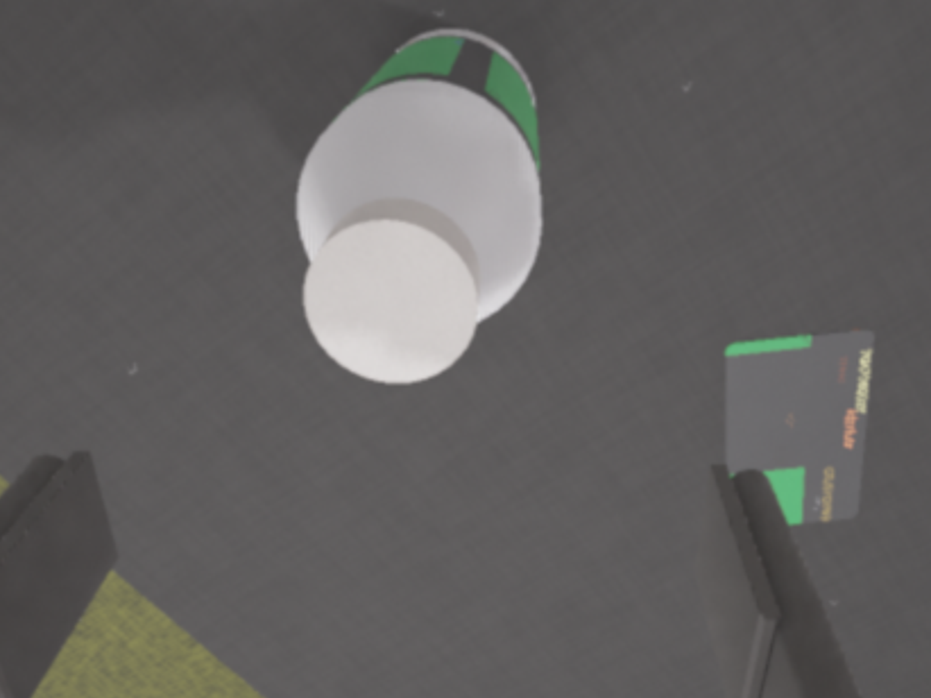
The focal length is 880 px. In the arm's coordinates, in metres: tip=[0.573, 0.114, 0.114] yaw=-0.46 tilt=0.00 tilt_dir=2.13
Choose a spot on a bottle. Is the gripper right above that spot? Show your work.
Bottle: at (399, 248)
Where the gripper would land: (439, 339)
Gap right in the image ≈ -0.006 m
Gap up in the image ≈ 0.017 m
Image right, in the arm's axes = (cos(yaw), sin(yaw)) = (cos(-0.46), sin(-0.46)) = (0.896, -0.444)
Image up, in the arm's axes = (-sin(yaw), cos(yaw)) = (0.444, 0.896)
Move = gap right × image right + gap up × image up = -0.006 × (0.896, -0.444) + 0.017 × (0.444, 0.896) = (0.002, 0.018) m
Target = tip + move = (0.573, 0.114) + (0.002, 0.018) = (0.575, 0.132) m
Length of the move = √(0.002² + 0.018²) = 0.018 m
Lined up (within 0.02 m)? 0.018 < 0.02, so yes
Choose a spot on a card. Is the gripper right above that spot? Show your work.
Card: at (800, 418)
Where the gripper would land: (439, 339)
Gap right in the image ≈ 0.124 m
Gap up in the image ≈ -0.102 m
Image right, in the arm's axes = (cos(yaw), sin(yaw)) = (cos(-0.46), sin(-0.46)) = (0.896, -0.444)
Image up, in the arm's axes = (-sin(yaw), cos(yaw)) = (0.444, 0.896)
Move = gap right × image right + gap up × image up = 0.124 × (0.896, -0.444) + (-0.102) × (0.444, 0.896) = (0.066, -0.146) m
Target = tip + move = (0.573, 0.114) + (0.066, -0.146) = (0.639, -0.032) m
Length of the move = √(0.066² + (-0.146)²) = 0.160 m
Lined up (within 0.02 m)? 0.160 ≥ 0.02, so no
